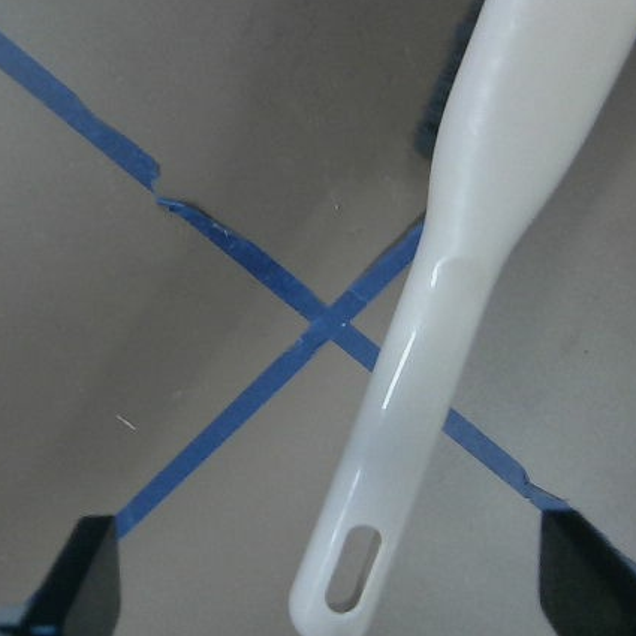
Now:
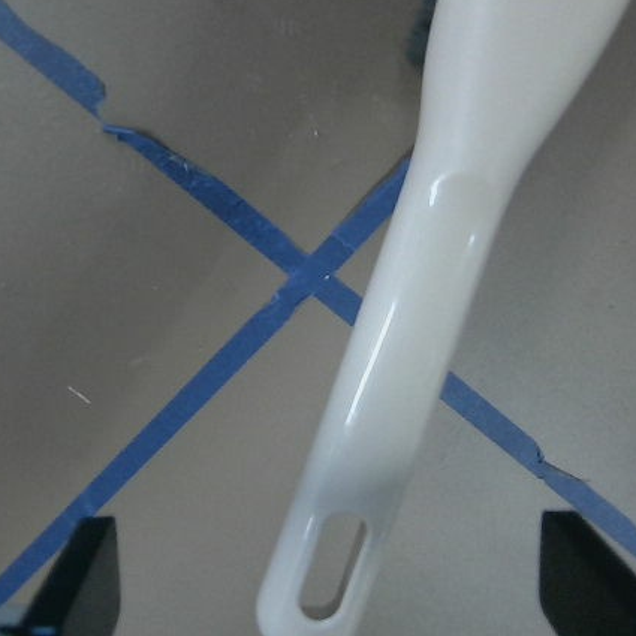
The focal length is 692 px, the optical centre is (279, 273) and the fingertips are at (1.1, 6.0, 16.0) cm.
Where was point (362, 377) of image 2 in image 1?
[379, 416]
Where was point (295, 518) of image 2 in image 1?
[322, 532]
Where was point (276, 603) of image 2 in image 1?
[306, 598]
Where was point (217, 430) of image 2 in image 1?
[246, 453]
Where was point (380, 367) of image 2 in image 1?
[393, 407]
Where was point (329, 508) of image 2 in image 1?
[351, 520]
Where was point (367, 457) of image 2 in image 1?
[381, 482]
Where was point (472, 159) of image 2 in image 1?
[468, 245]
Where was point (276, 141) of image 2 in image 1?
[302, 212]
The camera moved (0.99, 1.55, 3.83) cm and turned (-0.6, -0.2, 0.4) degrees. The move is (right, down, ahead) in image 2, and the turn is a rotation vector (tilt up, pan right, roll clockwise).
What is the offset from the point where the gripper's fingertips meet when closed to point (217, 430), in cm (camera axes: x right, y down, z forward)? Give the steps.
In image 1: (246, 453)
Lens distortion: small
Corrected for the turn = (246, 453) rotated by (0.6, 0.2, -0.4) degrees = (250, 445)
Parallax in x = 250 - 217 = 33 px
Pixels from centre = 250 - 279 = -29 px
Depth = (focal length × move right - pixels from centre × move ahead) / parallax = (692 × 0.99 - (-29) × 3.83) / 33 = (685.08 - (-111.07)) / 33 = 796.15 / 33 = 24.1 cm
Right of the camera = (x - centre x) × depth / focal length = (217 - 279) × 24.1 / 692 = -2.2 cm
Down from the camera = (y - centre y) × depth / focal length = (430 - 273) × 24.1 / 692 = 5.5 cm
Offset = (right, down, depth) - fingertips = (-2.2, 5.5, 24.1) - (1.1, 6.0, 16.0) = (-3.3, -0.5, 8.1) cm
Is that point where the fingertips would close? no
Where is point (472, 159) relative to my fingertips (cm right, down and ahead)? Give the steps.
In image 1: (468, 245)
Lens distortion: small
Corrected for the turn = (468, 245) rotated by (0.6, 0.2, -0.4) degrees = (470, 236)
Parallax in y = 236 - 159 = 77 px
Pixels from centre = 236 - 273 = -37 px
Depth = (focal length × move down - pixels from centre × move ahead) / parallax = (692 × 1.55 - (-37) × 3.83) / 77 = (1072.6 - (-141.71)) / 77 = 1214.31 / 77 = 15.8 cm
Right of the camera = (x - centre x) × depth / focal length = (472 - 279) × 15.8 / 692 = 4.4 cm
Down from the camera = (y - centre y) × depth / focal length = (159 - 273) × 15.8 / 692 = -2.6 cm
Offset = (right, down, depth) - fingertips = (4.4, -2.6, 15.8) - (1.1, 6.0, 16.0) = (3.3, -8.6, -0.2) cm
Is that point where the fingertips would close? no
